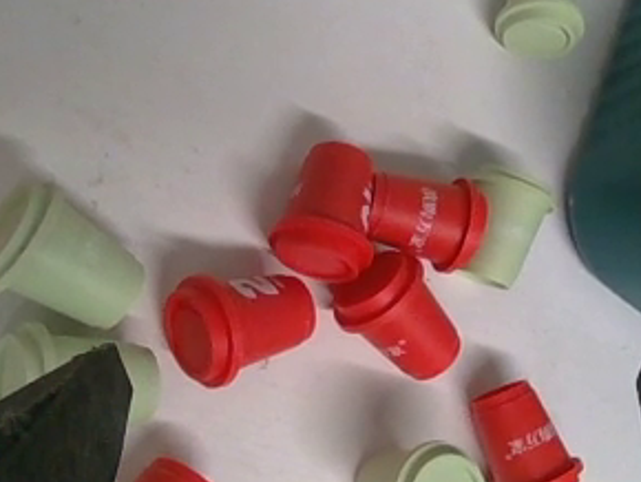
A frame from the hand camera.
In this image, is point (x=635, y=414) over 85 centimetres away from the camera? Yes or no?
No

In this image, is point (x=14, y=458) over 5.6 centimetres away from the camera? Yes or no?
Yes

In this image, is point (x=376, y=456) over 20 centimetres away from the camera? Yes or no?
Yes

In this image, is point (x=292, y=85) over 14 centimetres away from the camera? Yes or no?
Yes

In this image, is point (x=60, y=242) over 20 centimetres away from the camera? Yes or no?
Yes

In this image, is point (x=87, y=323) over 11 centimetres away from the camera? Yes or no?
Yes

